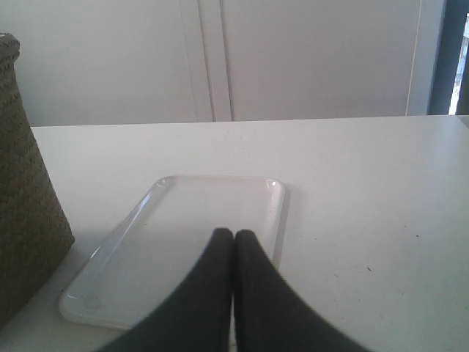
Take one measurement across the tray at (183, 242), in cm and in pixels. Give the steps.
True size ≈ 28.6 cm
Opposite edges: (65, 290), (287, 189)
Apparent size = sqrt((287 - 65)^2 + (290 - 189)^2) = 244 px
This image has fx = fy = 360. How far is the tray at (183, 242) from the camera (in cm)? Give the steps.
Distance from the camera = focal length * true size / apparent size = 360 * 28.6 / 244 = 42.2 cm
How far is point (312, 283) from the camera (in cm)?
34.3
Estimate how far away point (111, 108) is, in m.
0.860
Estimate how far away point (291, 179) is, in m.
0.516
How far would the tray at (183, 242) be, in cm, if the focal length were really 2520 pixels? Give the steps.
Distance from the camera = focal length * true size / apparent size = 2520 * 28.6 / 244 = 295.4 cm
